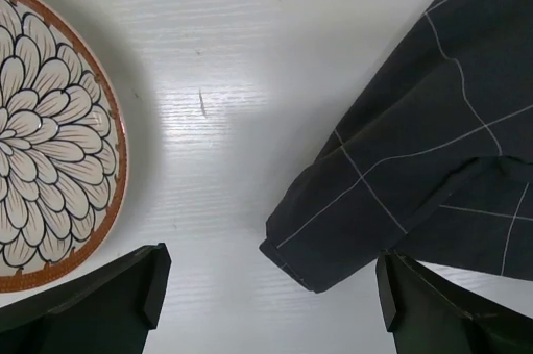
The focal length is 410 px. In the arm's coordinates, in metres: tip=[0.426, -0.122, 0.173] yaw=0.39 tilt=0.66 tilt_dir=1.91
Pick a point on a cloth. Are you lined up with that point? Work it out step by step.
Cloth: pixel (473, 158)
Going straight down, the gripper lands at: (272, 187)
Gap right in the picture ≈ 0.144 m
Gap up in the picture ≈ 0.022 m
Picture right, in the arm's axes = (cos(yaw), sin(yaw)) = (cos(0.39), sin(0.39)) = (0.925, 0.380)
Picture up, in the arm's axes = (-sin(yaw), cos(yaw)) = (-0.380, 0.925)
Move = gap right × picture right + gap up × picture up = 0.144 × (0.925, 0.380) + 0.022 × (-0.380, 0.925) = (0.125, 0.075) m
New position = tip + move = (0.426, -0.122) + (0.125, 0.075) = (0.551, -0.047) m
Length of the move = √(0.125² + 0.075²) = 0.146 m
Lined up (within 0.02 m)? 0.146 ≥ 0.02, so no
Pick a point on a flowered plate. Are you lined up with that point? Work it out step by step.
Flowered plate: pixel (40, 148)
Going straight down, the gripper lands at: (272, 187)
Gap right in the picture ≈ -0.161 m
Gap up in the picture ≈ 0.028 m
Picture right, in the arm's axes = (cos(yaw), sin(yaw)) = (cos(0.39), sin(0.39)) = (0.925, 0.380)
Picture up, in the arm's axes = (-sin(yaw), cos(yaw)) = (-0.380, 0.925)
Move = gap right × picture right + gap up × picture up = -0.161 × (0.925, 0.380) + 0.028 × (-0.380, 0.925) = (-0.160, -0.035) m
New position = tip + move = (0.426, -0.122) + (-0.160, -0.035) = (0.266, -0.157) m
Length of the move = √((-0.160)² + (-0.035)²) = 0.164 m
Lined up (within 0.02 m)? 0.164 ≥ 0.02, so no
